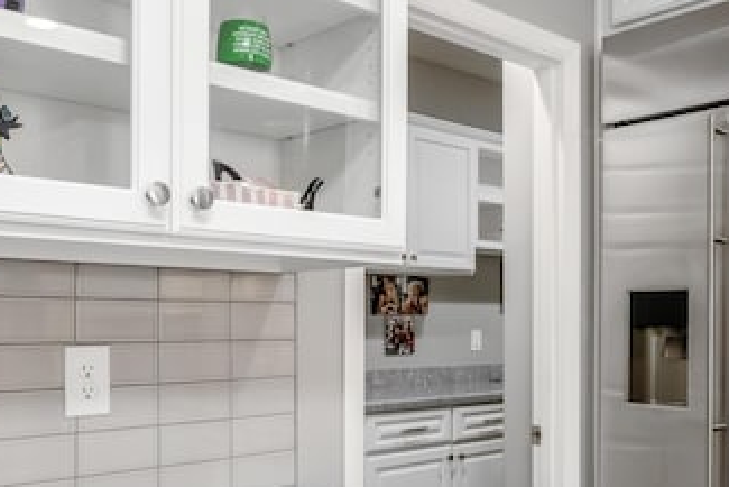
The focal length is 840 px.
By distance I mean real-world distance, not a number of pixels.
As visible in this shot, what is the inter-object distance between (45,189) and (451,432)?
9.17 ft

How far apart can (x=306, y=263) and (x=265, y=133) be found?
284mm

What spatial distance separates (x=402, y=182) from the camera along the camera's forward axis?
5.13 ft

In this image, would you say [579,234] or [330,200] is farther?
[579,234]

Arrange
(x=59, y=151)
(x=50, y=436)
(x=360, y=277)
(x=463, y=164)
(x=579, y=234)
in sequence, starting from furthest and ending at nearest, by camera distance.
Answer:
(x=463, y=164) > (x=579, y=234) > (x=360, y=277) > (x=50, y=436) > (x=59, y=151)

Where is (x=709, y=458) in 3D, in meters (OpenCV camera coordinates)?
(0.90, 0.56, 2.09)

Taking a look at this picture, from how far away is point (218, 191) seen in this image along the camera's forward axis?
1348mm

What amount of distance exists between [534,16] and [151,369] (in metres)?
1.48

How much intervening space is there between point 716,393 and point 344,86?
1268 millimetres

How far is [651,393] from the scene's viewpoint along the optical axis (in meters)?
2.28

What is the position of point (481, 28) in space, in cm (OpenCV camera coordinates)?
(31, -56, 227)

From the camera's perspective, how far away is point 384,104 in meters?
1.58

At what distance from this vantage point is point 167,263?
160cm

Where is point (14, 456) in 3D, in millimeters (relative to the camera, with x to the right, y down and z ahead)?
(-587, 361, 1441)

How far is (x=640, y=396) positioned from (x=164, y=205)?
5.13ft

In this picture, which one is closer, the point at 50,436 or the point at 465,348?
the point at 50,436

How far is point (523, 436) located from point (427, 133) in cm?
185

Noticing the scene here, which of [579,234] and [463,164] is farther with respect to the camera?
[463,164]

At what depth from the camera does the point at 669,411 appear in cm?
220

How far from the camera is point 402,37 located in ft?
5.34

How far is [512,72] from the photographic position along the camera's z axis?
2.88 meters

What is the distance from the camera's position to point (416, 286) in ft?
14.2

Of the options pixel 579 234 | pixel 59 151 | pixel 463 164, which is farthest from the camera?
pixel 463 164
